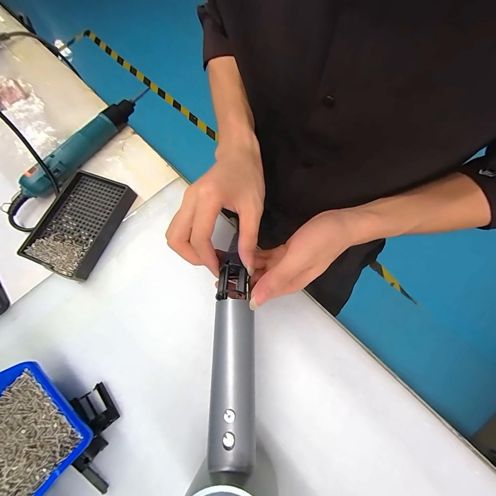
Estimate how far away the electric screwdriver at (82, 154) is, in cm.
36.6
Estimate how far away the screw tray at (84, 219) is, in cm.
32.5
